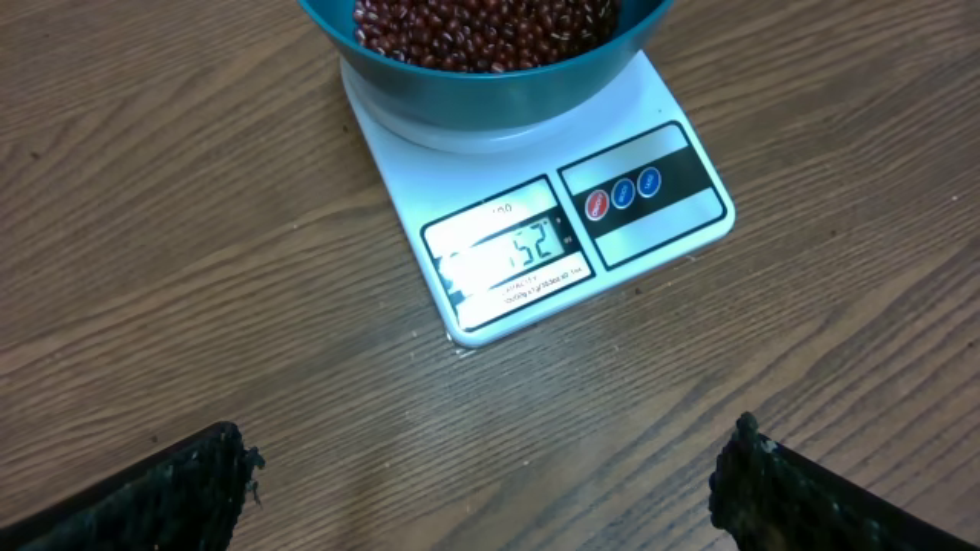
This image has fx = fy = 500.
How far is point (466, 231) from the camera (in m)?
0.238
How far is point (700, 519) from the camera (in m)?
0.218
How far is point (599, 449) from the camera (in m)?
0.227
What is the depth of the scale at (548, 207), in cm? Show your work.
True size: about 15.0 cm
Edge pixels: (397, 211), (670, 94)
Apparent size = sqrt((670 - 397)^2 + (211 - 94)^2) = 297 px
Distance = focal length * true size / apparent size = 500 * 15.0 / 297 = 25.3 cm
